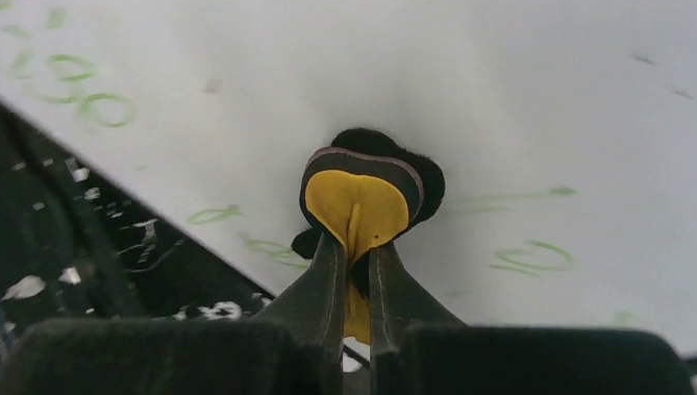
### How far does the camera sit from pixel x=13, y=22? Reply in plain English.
I'd estimate 5.9 inches.

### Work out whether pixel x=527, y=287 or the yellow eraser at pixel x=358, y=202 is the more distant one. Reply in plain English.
Pixel x=527, y=287 is more distant.

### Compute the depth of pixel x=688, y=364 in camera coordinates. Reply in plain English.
It's about 8.7 inches away.

